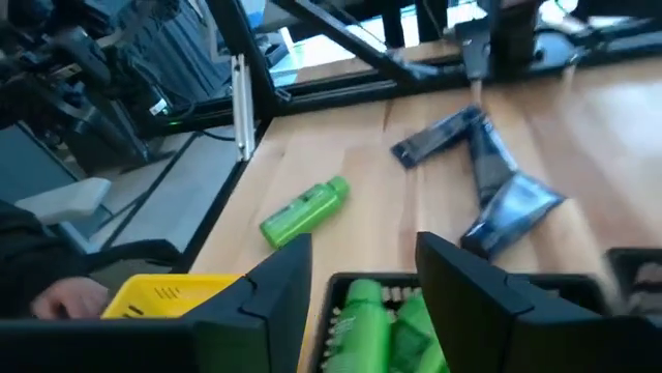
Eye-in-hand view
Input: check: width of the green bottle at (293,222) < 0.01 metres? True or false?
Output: false
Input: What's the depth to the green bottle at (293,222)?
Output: ~0.32 metres
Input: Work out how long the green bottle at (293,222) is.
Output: ~0.10 metres
